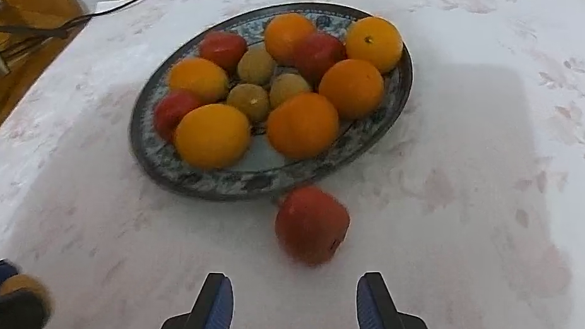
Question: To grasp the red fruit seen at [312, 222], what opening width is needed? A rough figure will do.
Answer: 3 cm

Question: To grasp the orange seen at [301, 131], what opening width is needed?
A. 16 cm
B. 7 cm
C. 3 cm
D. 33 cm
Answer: C

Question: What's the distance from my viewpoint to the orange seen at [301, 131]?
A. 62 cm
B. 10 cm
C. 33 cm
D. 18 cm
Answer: D

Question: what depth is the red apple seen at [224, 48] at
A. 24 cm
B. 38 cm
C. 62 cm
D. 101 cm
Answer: A

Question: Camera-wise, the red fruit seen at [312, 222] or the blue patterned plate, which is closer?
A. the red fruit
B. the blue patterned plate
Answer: A

